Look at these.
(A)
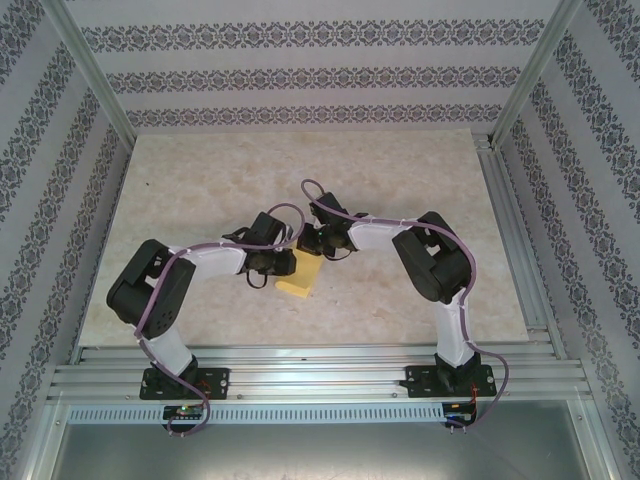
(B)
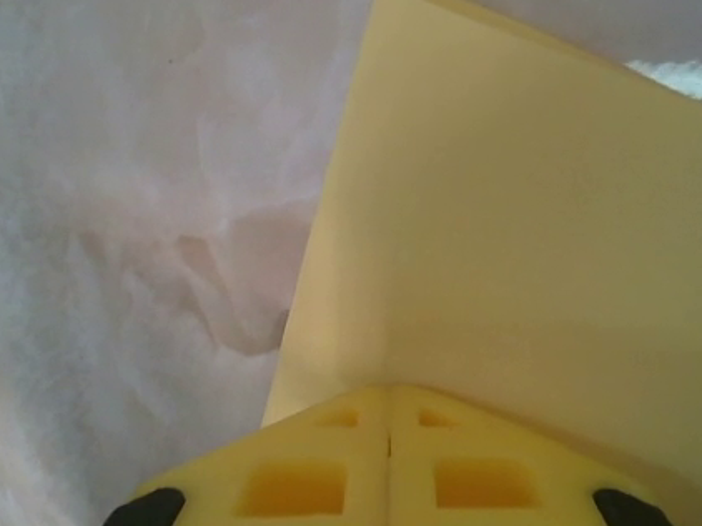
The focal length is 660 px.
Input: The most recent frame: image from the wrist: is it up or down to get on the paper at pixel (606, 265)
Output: Up.
